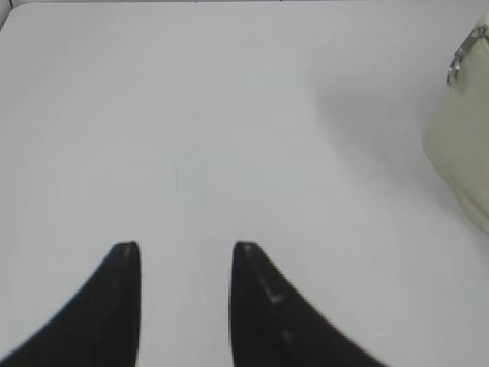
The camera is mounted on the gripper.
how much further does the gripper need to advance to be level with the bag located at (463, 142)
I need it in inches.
11.1 in.

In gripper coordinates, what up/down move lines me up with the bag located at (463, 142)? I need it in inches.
2.9 in down.

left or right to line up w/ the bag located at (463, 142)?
Right.

